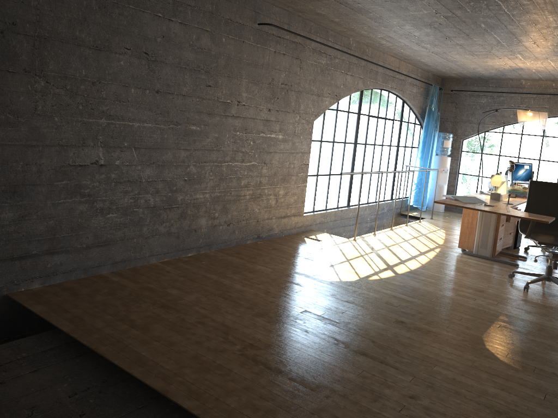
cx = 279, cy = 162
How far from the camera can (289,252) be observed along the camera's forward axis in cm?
497

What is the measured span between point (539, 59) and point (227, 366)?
5838 millimetres

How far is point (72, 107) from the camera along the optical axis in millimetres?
3377

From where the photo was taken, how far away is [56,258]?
3.43 meters

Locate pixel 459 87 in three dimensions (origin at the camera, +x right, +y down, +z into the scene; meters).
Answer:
(3.40, -1.42, 9.07)

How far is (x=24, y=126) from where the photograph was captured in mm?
3129

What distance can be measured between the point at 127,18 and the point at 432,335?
10.4 feet

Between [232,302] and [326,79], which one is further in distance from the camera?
[326,79]

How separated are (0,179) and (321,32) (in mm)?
3890

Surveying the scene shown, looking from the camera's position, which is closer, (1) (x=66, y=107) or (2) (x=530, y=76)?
(1) (x=66, y=107)

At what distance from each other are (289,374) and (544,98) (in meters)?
7.58

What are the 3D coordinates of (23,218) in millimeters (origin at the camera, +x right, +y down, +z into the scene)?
(-1701, 375, 3205)

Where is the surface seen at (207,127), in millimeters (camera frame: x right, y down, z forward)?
(-663, -326, 4447)

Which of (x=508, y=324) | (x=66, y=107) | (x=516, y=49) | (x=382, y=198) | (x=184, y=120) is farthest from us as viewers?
(x=382, y=198)

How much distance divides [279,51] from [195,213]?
1.96 m

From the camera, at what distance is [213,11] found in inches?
170

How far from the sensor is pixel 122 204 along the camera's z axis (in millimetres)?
3812

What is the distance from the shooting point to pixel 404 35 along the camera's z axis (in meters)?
5.74

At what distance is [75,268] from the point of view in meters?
3.56

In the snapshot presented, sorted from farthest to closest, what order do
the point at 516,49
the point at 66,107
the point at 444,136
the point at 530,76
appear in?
the point at 444,136
the point at 530,76
the point at 516,49
the point at 66,107

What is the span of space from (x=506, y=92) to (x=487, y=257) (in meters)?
4.04

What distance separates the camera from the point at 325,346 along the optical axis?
2890 millimetres

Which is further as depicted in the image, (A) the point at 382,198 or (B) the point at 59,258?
(A) the point at 382,198
